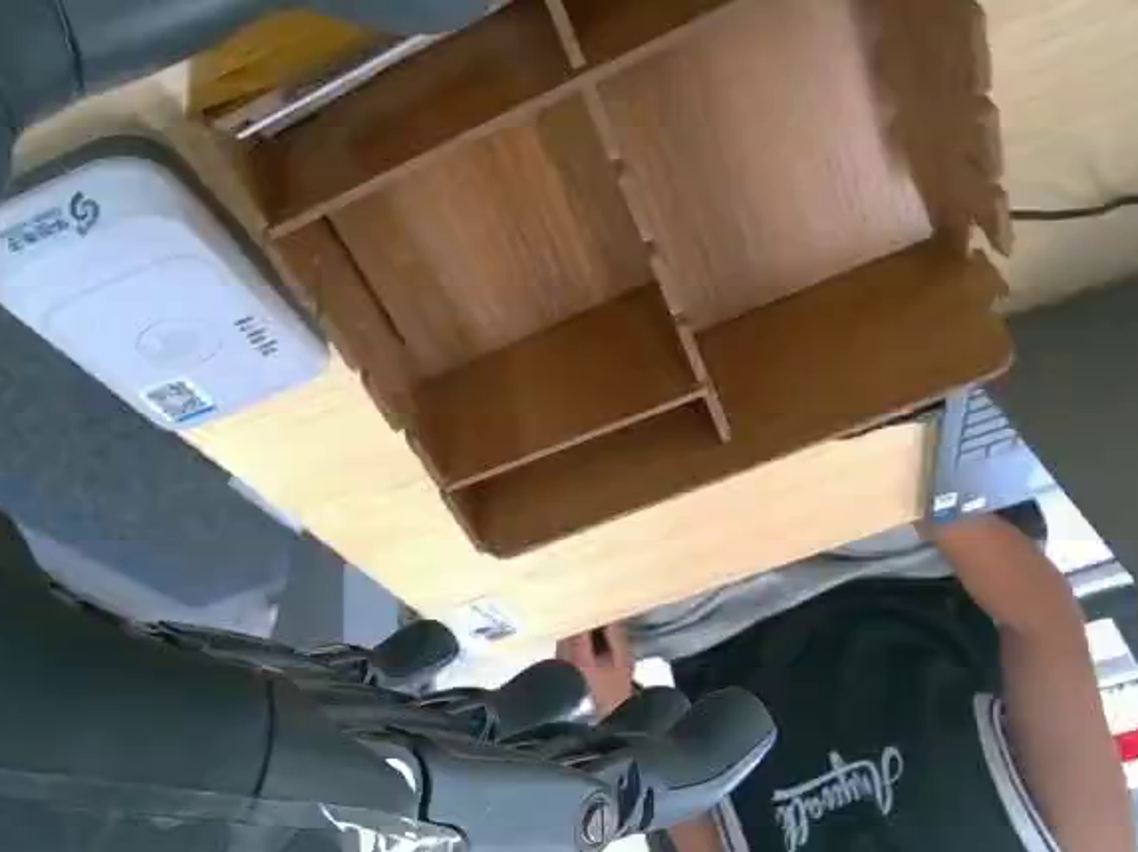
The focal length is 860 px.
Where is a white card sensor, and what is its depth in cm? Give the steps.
Location: (153, 298)
Edge pixels: (37, 171), (238, 410)
Apparent span = √((238 − 37)² + (410 − 171)²) = 312 px
Physical span ≈ 12.2 cm
Depth = focal length × physical span ÷ apparent span = 860 × 12.2 ÷ 312 = 33.6 cm
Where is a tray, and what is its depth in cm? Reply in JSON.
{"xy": [898, 358], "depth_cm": 27.8}
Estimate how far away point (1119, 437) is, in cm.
38.5
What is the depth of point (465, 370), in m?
0.314
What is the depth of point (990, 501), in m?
0.639
